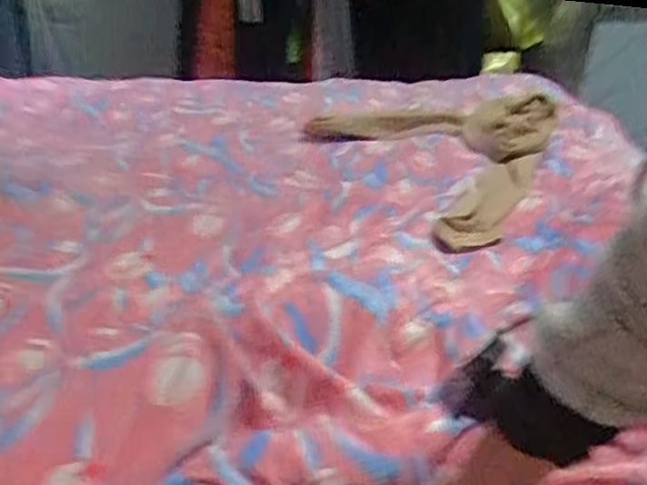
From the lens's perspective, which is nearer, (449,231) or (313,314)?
(313,314)

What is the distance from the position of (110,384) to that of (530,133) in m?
1.04

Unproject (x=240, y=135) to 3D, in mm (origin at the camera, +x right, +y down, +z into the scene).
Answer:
(-183, -235, 1333)

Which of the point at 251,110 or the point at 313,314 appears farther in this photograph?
the point at 251,110

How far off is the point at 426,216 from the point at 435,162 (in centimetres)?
23.0

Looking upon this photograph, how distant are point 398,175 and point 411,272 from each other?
371 mm

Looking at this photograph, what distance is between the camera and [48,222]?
3.701 ft

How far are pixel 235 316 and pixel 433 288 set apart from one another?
0.30 meters

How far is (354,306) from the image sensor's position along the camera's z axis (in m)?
0.75

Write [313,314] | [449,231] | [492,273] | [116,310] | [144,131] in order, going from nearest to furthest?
[313,314], [116,310], [492,273], [449,231], [144,131]

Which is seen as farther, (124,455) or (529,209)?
(529,209)

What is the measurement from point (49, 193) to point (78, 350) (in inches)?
18.14

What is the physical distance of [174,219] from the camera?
1074mm

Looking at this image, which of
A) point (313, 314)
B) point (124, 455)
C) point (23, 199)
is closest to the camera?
point (124, 455)

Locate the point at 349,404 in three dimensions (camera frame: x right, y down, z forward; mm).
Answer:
(28, 175, 651)

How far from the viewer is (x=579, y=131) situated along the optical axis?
54.78 inches

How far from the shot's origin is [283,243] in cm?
99.9

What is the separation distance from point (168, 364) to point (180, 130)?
88.5 cm

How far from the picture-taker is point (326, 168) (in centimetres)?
125.8

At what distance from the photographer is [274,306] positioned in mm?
708

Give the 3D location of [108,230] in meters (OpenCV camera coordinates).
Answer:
(-0.373, -0.021, 1.050)

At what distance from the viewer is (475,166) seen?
1220 mm

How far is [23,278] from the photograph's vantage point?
0.87 m
